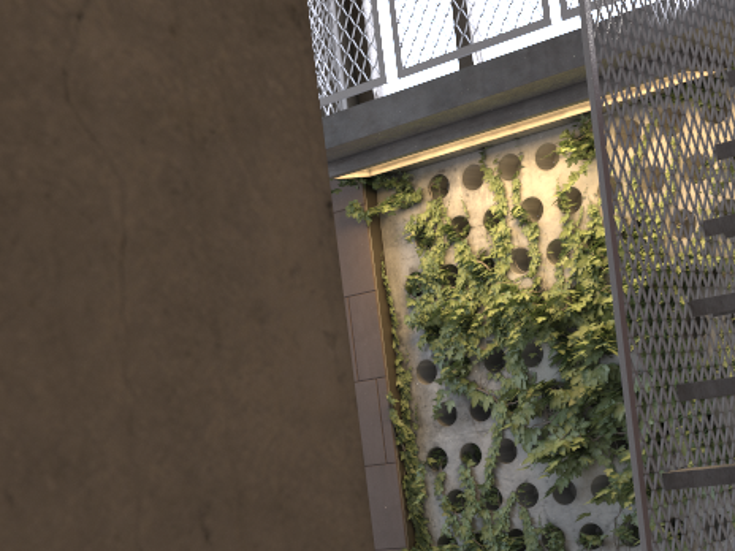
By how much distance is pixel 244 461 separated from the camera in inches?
48.8

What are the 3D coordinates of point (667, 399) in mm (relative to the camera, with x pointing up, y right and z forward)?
(-439, 1031, 4965)

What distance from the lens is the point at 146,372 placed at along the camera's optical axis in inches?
45.7

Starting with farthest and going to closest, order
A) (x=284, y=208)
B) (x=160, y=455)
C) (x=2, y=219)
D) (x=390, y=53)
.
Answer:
(x=390, y=53), (x=284, y=208), (x=160, y=455), (x=2, y=219)

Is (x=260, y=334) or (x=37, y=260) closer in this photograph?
(x=37, y=260)

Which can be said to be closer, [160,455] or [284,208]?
[160,455]

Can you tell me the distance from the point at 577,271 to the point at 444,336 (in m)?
0.86

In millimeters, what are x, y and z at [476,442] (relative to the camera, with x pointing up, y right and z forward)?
(-944, 615, 7952)

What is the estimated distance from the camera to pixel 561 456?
7490 millimetres

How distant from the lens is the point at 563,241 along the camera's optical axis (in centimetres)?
768

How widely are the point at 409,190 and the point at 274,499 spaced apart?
23.2 ft

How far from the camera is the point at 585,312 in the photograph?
7.56m

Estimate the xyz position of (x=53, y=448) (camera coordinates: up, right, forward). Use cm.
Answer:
(-13, -24, 106)

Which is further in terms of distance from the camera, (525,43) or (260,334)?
(525,43)

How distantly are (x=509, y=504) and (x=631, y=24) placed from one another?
11.0 feet

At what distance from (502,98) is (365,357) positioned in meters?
1.96

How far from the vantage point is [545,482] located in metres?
7.68

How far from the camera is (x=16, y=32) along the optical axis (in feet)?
3.67

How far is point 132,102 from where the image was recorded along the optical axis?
121 centimetres

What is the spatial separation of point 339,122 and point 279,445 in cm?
611

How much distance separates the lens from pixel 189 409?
119 centimetres

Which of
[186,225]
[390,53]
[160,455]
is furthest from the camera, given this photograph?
[390,53]

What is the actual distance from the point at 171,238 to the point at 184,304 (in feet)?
0.19
